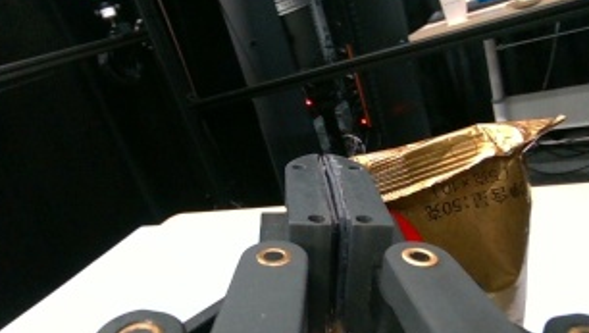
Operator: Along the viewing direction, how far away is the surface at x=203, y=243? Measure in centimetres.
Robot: Around 61.5 cm
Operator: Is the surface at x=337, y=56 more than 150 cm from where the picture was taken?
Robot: Yes
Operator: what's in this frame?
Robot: A dark grey gripper with its jaws together in front of a gold foil packet on a white table.
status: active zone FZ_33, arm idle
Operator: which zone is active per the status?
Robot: FZ_33
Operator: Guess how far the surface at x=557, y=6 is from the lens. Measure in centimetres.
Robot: Around 90.2 cm
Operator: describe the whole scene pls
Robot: A dark gripper reaches over a white tabletop, with a shiny gold foil packet standing to the right of its jaws and a bit of something red beside it. Behind the table it's mostly black, with dark bars, some equipment with small red lights, and a lighter shelf or table at the upper right.
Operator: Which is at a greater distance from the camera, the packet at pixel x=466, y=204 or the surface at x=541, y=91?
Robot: The surface at x=541, y=91
